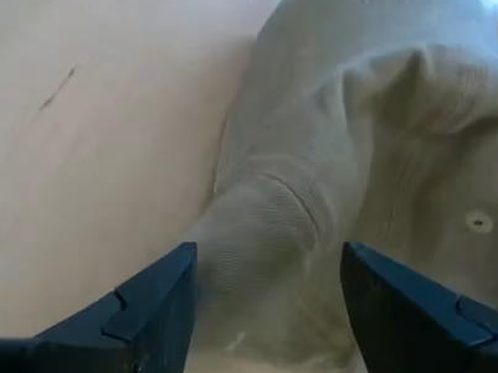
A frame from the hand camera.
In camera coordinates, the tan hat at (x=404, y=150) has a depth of 14 cm.
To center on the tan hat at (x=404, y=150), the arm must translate right.
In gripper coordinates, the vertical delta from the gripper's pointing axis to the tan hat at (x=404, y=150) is 2 cm up.
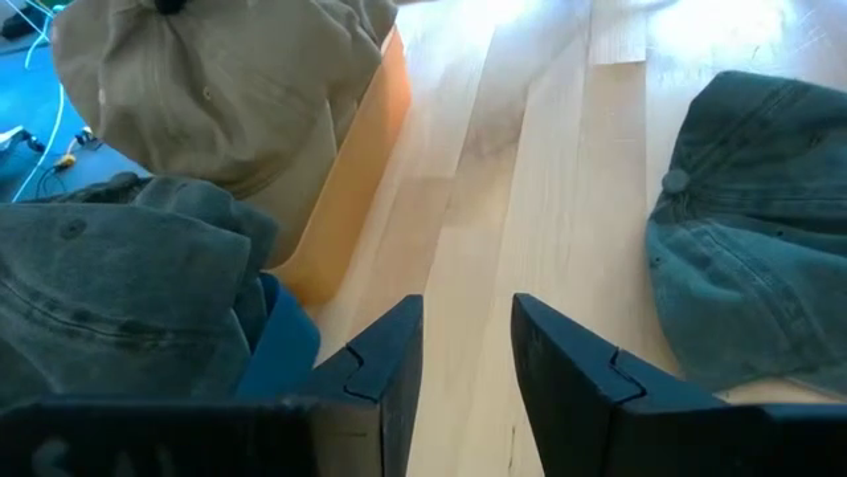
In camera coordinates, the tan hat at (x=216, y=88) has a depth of 28 cm.
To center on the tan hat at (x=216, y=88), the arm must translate left.
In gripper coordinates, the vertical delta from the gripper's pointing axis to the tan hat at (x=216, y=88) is 6 cm up.
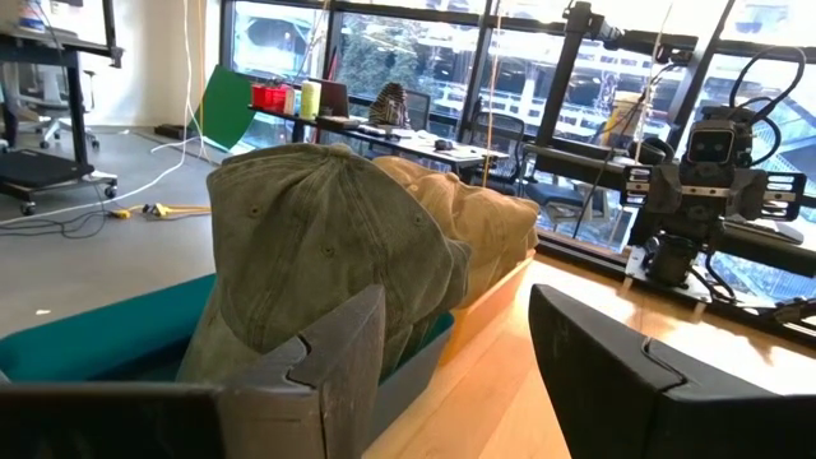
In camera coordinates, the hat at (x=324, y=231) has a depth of 26 cm.
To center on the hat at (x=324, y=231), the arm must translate left.
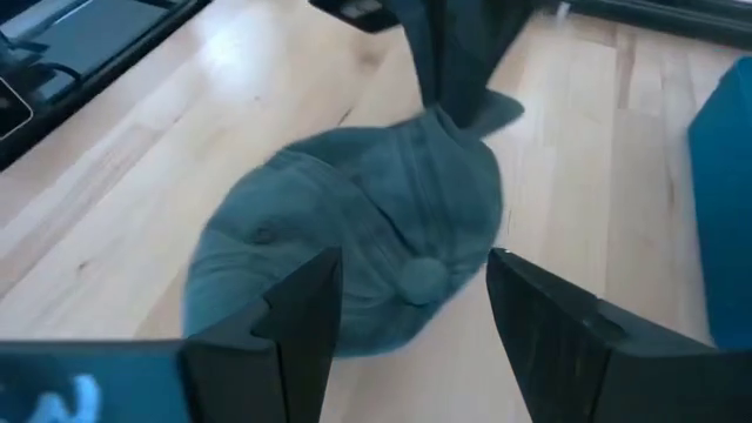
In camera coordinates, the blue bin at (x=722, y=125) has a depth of 31 cm.
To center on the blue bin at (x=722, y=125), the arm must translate right.
